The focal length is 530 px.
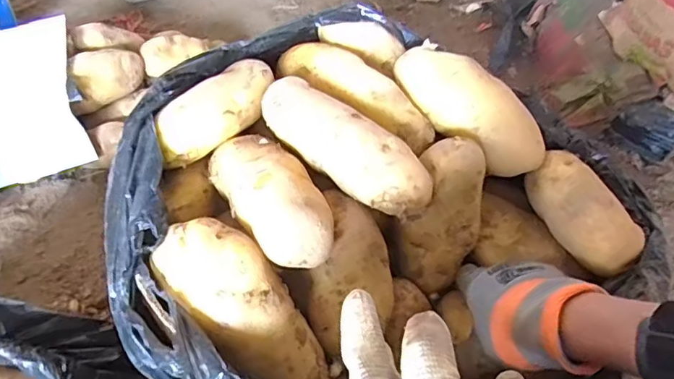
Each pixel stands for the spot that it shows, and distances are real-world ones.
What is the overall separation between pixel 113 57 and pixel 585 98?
2.543 feet

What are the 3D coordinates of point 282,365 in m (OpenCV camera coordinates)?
(-0.040, 0.128, 0.386)

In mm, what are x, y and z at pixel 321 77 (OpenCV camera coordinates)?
(-15, -109, 511)

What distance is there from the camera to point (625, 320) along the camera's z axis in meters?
0.33

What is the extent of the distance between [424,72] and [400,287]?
21.2 centimetres

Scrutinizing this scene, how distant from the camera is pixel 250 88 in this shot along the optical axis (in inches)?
18.91

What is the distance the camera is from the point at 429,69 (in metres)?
0.52

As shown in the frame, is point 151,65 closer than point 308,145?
No

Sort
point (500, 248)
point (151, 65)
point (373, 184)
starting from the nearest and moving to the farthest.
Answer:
point (373, 184)
point (500, 248)
point (151, 65)

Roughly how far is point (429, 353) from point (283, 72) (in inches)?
14.66

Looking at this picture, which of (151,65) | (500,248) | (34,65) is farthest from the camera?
(151,65)

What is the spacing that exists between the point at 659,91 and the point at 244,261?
2.413 feet

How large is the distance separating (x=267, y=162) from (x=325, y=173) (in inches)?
2.11

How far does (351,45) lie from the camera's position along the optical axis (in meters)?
0.55

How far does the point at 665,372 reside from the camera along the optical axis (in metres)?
0.30

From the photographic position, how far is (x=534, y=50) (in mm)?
1037

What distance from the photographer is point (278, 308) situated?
0.39 m

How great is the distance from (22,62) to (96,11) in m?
0.34

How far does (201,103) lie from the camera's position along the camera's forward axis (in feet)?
1.45

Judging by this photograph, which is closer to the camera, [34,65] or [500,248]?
[500,248]

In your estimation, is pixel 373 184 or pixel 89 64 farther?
pixel 89 64

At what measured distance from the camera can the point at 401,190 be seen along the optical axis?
429 millimetres

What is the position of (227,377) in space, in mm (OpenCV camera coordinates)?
(-71, 121, 344)
